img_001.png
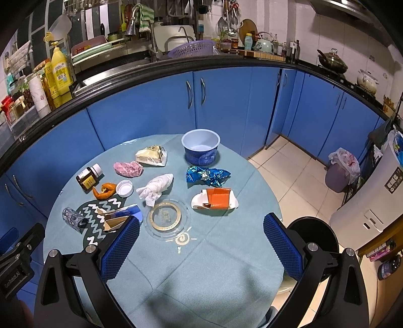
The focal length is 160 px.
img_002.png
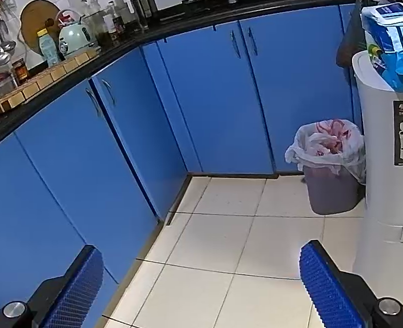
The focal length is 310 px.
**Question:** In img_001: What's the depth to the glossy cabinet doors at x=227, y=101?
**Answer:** 26.5 inches

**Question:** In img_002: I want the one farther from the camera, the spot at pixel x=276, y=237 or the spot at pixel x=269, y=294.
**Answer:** The spot at pixel x=276, y=237

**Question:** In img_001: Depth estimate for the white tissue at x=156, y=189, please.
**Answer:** 10.7 inches

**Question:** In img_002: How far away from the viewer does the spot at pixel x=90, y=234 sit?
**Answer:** 39.5 inches

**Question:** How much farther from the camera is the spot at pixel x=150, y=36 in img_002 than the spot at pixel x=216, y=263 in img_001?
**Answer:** 39.8 inches

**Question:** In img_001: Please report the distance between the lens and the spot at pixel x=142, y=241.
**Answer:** 9.2 inches

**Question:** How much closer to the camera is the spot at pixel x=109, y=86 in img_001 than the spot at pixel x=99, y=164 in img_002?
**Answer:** 28.8 inches

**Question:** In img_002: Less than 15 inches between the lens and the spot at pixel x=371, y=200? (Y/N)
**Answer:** N

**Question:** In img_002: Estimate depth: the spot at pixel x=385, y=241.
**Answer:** 24.2 inches

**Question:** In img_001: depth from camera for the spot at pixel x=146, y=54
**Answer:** 28.0 inches

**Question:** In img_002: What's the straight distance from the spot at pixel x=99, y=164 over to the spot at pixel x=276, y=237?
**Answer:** 28.4 inches

